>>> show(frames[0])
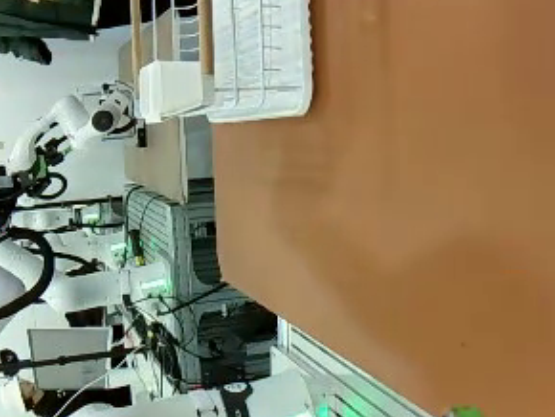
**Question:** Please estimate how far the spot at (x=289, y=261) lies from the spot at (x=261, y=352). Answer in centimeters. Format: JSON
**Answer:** {"answer_cm": 154.6}

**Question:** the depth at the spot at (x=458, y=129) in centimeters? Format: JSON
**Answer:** {"answer_cm": 56.9}

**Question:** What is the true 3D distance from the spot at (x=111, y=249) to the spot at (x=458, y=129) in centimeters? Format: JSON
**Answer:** {"answer_cm": 261.1}

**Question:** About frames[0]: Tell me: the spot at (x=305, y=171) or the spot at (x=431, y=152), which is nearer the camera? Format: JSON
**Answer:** {"answer": "spot at (x=431, y=152)"}

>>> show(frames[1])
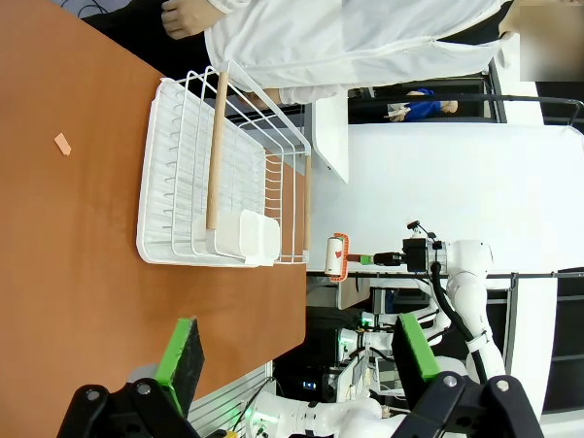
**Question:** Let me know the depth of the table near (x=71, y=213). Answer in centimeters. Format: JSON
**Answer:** {"answer_cm": 37.0}

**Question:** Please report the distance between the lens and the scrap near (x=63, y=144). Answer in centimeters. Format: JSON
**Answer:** {"answer_cm": 35.8}

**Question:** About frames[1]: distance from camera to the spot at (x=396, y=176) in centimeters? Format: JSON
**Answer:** {"answer_cm": 179.0}

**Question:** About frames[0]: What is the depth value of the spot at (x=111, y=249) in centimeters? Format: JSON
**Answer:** {"answer_cm": 301.4}

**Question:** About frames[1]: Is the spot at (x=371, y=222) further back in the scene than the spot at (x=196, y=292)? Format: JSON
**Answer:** {"answer": true}

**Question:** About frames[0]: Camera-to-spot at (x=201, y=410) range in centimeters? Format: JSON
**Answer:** {"answer_cm": 103.6}

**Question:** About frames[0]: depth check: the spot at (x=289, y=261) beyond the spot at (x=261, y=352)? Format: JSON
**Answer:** {"answer": false}

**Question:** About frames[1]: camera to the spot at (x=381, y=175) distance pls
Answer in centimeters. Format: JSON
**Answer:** {"answer_cm": 181.1}

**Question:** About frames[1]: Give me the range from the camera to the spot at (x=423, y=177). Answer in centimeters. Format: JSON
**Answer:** {"answer_cm": 175.4}

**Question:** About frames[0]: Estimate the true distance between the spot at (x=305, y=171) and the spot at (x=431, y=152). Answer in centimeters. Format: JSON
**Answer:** {"answer_cm": 30.3}

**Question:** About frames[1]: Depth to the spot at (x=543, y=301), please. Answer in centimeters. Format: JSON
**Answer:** {"answer_cm": 240.0}

